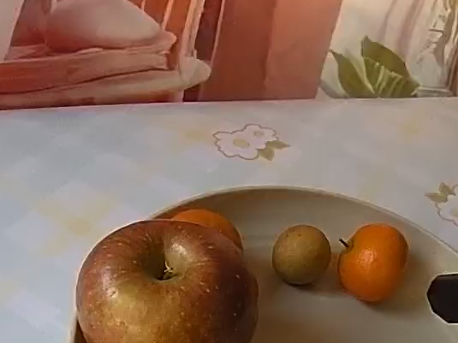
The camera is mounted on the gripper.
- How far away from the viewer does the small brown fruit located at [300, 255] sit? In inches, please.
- Around 11.2 inches.
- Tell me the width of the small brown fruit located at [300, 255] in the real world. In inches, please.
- Around 1.1 inches.
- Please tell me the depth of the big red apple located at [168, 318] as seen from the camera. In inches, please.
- Around 8.4 inches.
